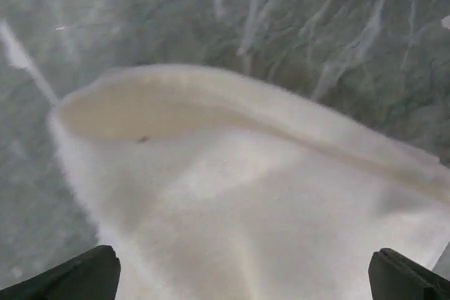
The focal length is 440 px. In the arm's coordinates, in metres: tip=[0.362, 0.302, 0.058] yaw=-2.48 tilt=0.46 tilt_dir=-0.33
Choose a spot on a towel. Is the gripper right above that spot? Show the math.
Towel: pixel (244, 193)
Where the gripper would land: (269, 211)
Error right in the picture ≈ -0.010 m
Error up in the picture ≈ 0.008 m
Picture right, in the arm's axes = (cos(yaw), sin(yaw)) = (cos(-2.48), sin(-2.48)) = (-0.789, -0.614)
Picture up, in the arm's axes = (-sin(yaw), cos(yaw)) = (0.614, -0.789)
Move = error right × picture right + error up × picture up = -0.010 × (-0.789, -0.614) + 0.008 × (0.614, -0.789) = (0.013, 0.000) m
New position = tip + move = (0.362, 0.302) + (0.013, 0.000) = (0.375, 0.302) m
Length of the move = √(0.013² + 0.000²) = 0.013 m
Lined up (within 0.02 m)? 0.013 < 0.02, so yes
